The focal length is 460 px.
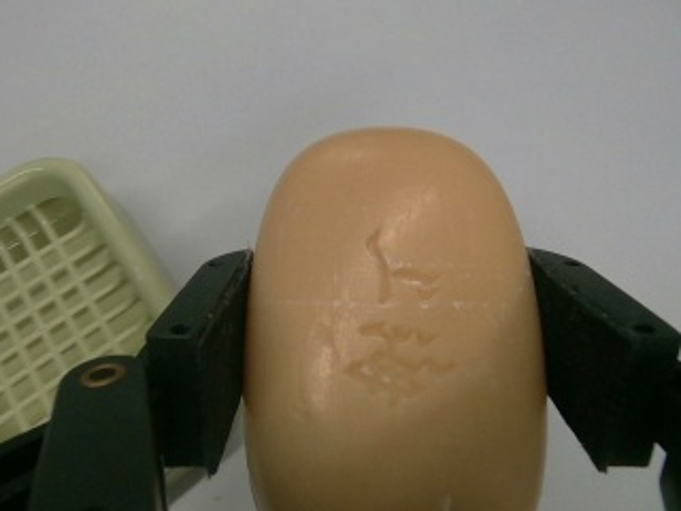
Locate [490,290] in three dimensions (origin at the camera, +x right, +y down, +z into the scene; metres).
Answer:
(0.025, 0.006, 0.078)

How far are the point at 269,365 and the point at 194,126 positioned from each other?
0.170 metres

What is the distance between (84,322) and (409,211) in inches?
5.20

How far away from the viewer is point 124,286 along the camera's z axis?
16.4cm

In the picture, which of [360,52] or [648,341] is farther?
[360,52]

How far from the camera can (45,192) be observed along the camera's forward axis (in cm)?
17.3

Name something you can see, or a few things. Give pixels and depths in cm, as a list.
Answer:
- soap dish (18, 288): 16.6 cm

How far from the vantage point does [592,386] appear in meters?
0.072

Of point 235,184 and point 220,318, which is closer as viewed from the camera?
point 220,318

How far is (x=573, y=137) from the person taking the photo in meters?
0.206

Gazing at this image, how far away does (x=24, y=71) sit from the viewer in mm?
236

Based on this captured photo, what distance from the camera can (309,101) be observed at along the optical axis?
220 millimetres

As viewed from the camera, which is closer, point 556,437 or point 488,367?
point 488,367

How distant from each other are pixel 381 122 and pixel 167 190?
101mm

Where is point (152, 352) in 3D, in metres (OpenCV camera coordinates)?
(-0.027, 0.014, 0.066)

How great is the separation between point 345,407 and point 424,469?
14 millimetres

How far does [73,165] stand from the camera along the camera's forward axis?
0.556 feet

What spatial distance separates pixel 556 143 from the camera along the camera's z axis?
205mm
